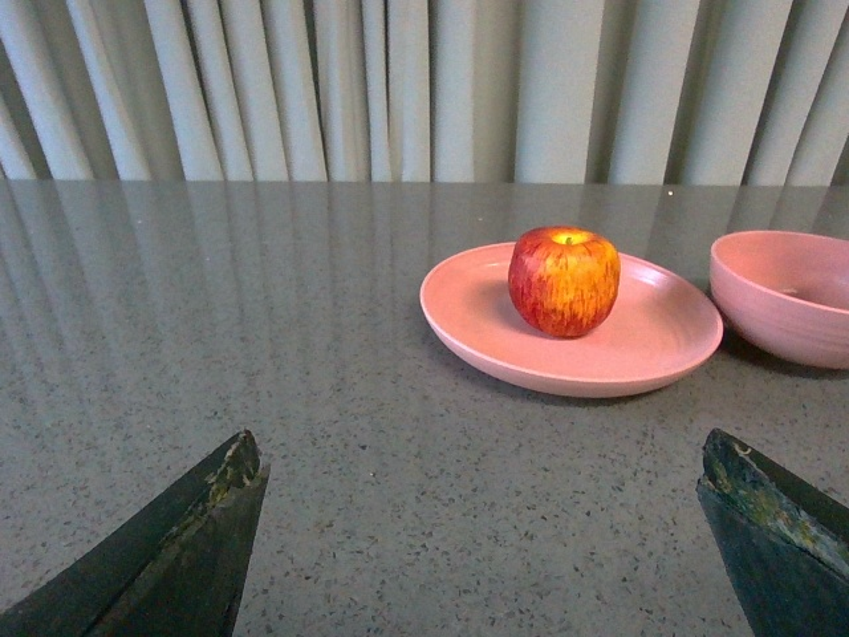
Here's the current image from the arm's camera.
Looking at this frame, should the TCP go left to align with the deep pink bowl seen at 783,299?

no

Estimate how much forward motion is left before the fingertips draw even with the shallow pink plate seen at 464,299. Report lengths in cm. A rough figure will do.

27 cm

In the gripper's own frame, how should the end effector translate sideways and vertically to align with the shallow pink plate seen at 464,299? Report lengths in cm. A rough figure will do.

right 2 cm, down 11 cm

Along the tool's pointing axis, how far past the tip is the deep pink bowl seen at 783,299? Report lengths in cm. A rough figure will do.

18 cm

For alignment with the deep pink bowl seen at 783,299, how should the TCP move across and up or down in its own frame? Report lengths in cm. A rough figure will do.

right 19 cm, down 6 cm

